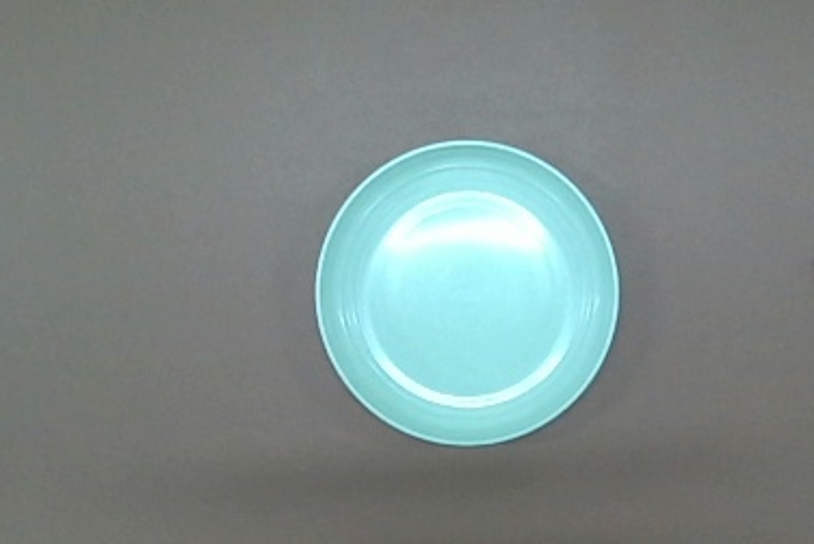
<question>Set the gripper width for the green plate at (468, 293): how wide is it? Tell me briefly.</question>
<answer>The span of the green plate at (468, 293) from edge to edge is 19.8 cm.</answer>
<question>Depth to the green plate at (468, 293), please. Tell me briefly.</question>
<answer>The green plate at (468, 293) sits 56.6 cm from the camera.</answer>
